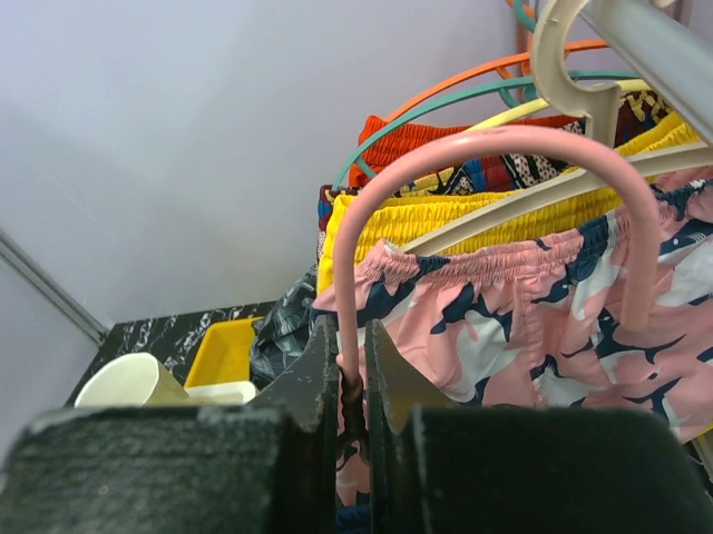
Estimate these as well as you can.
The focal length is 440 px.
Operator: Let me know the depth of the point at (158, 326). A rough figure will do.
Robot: Approximately 1030 mm
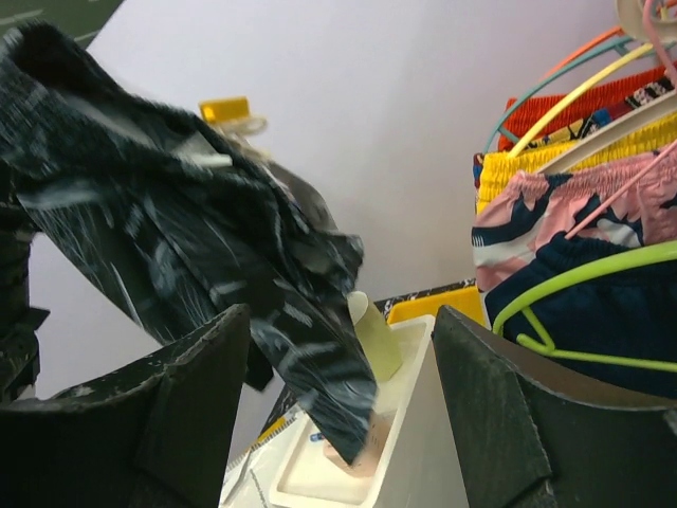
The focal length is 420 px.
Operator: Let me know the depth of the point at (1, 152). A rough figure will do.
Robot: Approximately 249 mm
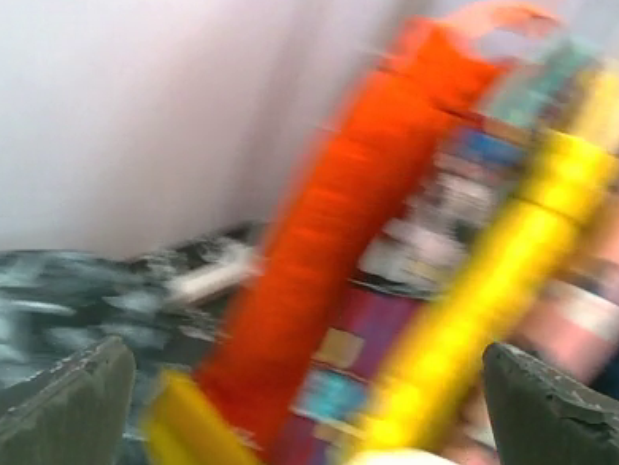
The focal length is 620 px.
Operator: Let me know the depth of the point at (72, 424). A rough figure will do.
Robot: Approximately 109 mm
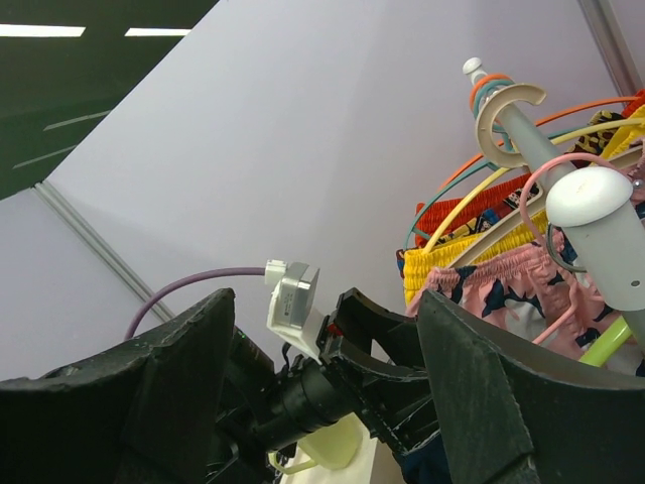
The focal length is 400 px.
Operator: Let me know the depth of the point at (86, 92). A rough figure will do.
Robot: Approximately 3029 mm
